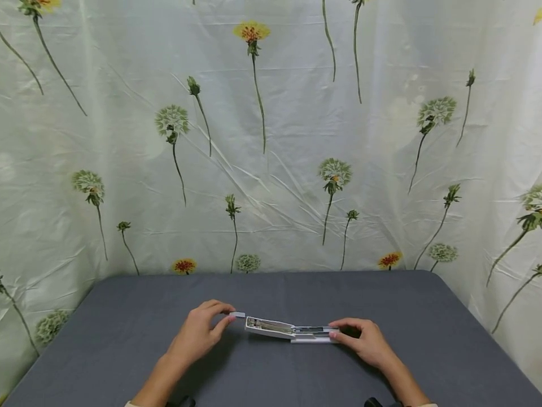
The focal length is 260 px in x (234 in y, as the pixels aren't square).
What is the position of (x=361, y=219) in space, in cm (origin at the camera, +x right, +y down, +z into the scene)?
(25.0, 4.8, 72.2)

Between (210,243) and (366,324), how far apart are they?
0.460 meters

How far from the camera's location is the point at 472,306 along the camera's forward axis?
654 millimetres

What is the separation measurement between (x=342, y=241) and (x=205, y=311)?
0.425m

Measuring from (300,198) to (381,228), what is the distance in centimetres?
25.2

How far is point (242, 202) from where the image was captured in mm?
704

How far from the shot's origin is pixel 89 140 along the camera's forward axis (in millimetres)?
606

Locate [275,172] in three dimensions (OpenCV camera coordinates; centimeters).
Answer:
(1.1, -8.6, 66.7)

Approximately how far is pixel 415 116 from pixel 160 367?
76.8 cm

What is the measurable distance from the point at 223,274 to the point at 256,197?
0.989 ft

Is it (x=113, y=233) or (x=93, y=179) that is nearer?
(x=93, y=179)

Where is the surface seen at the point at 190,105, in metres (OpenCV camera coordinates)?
(-0.177, -0.239, 0.586)

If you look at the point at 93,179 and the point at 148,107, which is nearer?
the point at 148,107

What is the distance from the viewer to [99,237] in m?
0.730

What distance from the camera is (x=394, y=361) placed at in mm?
484

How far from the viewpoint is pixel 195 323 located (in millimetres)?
500

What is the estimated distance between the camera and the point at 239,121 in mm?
605

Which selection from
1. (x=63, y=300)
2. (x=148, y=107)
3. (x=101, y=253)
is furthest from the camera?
(x=101, y=253)

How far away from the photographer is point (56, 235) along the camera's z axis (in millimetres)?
634

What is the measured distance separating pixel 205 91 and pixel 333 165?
347 millimetres

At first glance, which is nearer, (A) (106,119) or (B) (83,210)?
(A) (106,119)

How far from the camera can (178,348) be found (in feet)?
1.535

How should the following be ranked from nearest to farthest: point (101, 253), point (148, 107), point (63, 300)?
point (148, 107), point (63, 300), point (101, 253)
